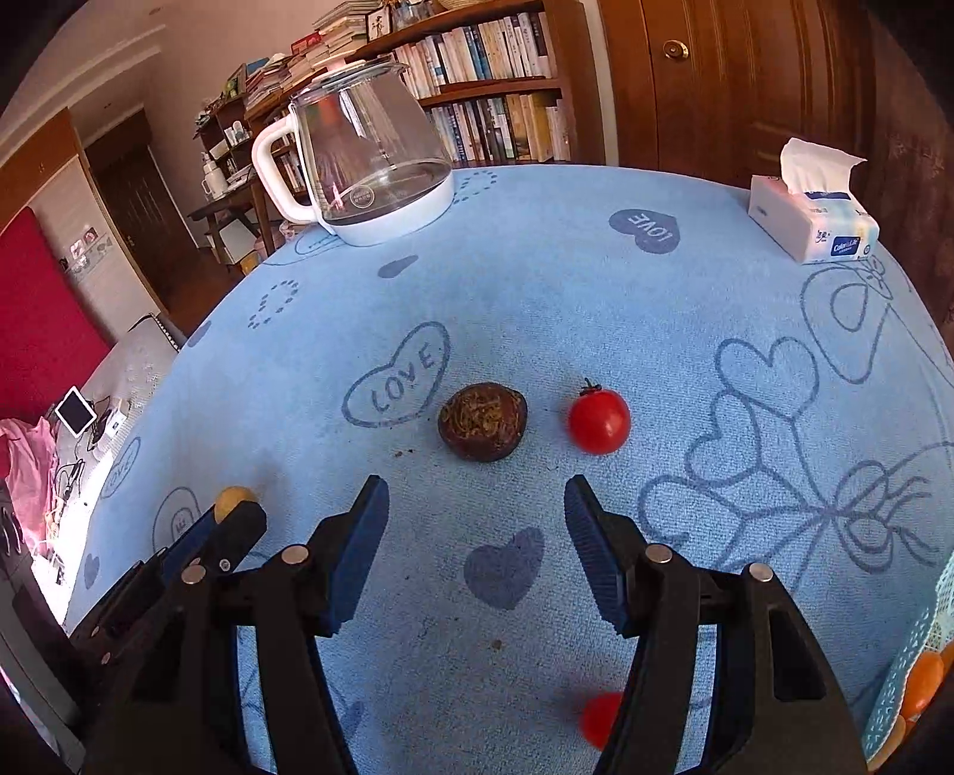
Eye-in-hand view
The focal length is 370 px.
What is the position of the white handle in centimetres, measured from the camera along the axes x right, y down, z forward?
(-22.3, -24.1, 29.6)

